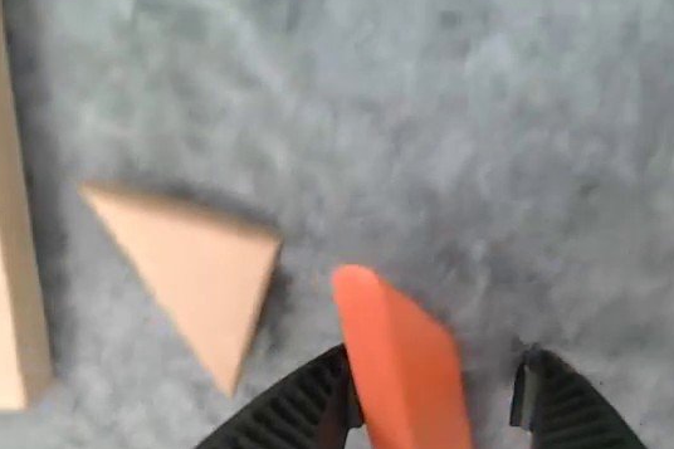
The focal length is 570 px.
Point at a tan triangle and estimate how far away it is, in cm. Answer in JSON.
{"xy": [185, 271], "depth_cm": 10.4}
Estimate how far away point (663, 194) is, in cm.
10.7
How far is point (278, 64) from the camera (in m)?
0.097
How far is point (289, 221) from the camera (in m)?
0.109
